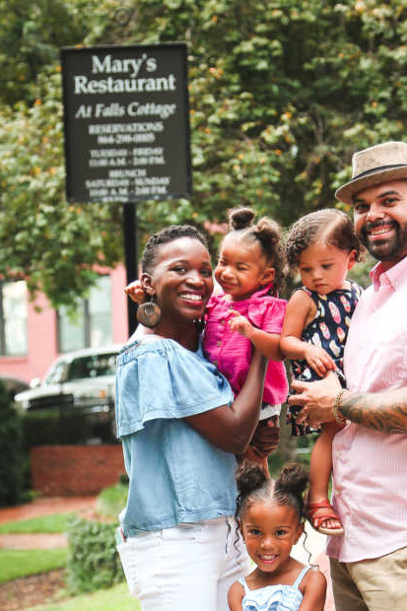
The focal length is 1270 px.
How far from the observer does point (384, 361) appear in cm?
342

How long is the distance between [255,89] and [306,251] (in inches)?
466

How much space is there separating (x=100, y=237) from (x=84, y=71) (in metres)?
6.29

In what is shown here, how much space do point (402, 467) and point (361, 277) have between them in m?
13.3

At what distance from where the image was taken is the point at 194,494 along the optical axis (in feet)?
12.0

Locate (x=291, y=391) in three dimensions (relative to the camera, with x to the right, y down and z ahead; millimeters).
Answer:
(246, 242, 3548)

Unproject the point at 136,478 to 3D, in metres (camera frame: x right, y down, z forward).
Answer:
(-0.20, 0.51, 3.70)

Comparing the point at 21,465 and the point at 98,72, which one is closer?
the point at 98,72

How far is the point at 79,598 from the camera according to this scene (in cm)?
1009

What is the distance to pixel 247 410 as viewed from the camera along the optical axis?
3.63m

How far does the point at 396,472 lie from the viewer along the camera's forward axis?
3401mm

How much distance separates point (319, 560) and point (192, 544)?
4138mm

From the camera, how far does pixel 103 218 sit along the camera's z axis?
15.0m

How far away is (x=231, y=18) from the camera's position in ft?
49.3

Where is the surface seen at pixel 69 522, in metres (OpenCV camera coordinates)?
(-1.17, 1.89, 10.99)

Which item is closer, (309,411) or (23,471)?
(309,411)

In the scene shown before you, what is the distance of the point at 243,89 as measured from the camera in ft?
49.9

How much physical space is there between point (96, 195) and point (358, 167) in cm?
544

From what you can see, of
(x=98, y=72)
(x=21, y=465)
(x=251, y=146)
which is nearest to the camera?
(x=98, y=72)

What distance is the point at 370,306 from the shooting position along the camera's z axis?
3.60 metres

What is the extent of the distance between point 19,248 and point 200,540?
41.4 ft

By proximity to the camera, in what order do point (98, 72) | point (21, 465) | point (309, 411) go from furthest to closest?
point (21, 465) > point (98, 72) > point (309, 411)

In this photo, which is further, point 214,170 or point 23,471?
point 23,471
